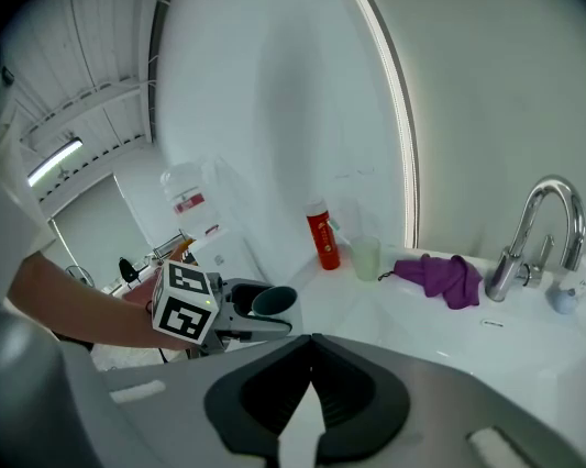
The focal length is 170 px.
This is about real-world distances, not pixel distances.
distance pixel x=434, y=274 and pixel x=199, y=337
16.7 inches
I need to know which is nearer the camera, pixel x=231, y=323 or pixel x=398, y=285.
pixel x=231, y=323
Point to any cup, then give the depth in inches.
x=274, y=298, 11.5 inches
